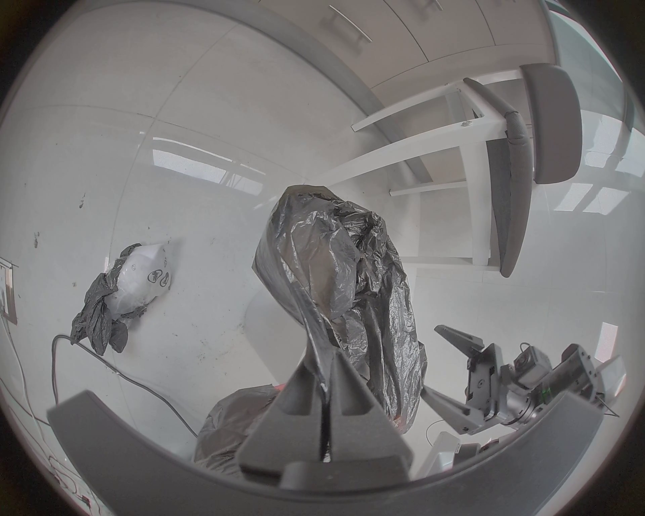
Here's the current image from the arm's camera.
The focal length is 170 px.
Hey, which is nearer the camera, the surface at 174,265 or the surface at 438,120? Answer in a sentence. Looking at the surface at 174,265 and the surface at 438,120, the camera sits closer to the surface at 174,265.
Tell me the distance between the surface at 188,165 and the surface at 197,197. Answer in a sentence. The distance of the surface at 188,165 from the surface at 197,197 is about 2.5 inches.
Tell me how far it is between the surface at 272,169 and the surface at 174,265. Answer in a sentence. Measured in 3D, the distance from the surface at 272,169 to the surface at 174,265 is 11.3 inches.
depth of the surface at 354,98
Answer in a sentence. The camera is separated from the surface at 354,98 by 21.2 inches.
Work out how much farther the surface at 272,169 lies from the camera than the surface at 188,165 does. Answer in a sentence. The surface at 272,169 is farther from the camera than the surface at 188,165 by 4.6 inches.
